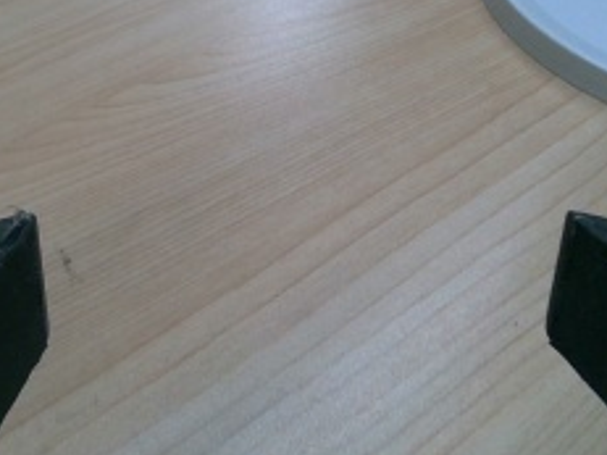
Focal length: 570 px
Input: Give me the depth of the surface at (90, 401). [m]
Output: 0.160 m
Input: Between the surface at (219, 24) and the surface at (109, 403), which is further from where the shot was taken?
Output: the surface at (219, 24)
Input: Give me the depth of the surface at (505, 82). [m]
Output: 0.237 m
Input: camera to the surface at (250, 98) distance pls
[m]
Output: 0.230 m
Input: Which one is closer up, the surface at (448, 416) or the surface at (187, 164)?
Output: the surface at (448, 416)
Input: In three-dimensional space, how far apart are the surface at (505, 82) and the surface at (250, 98)? [m]
Output: 0.102 m
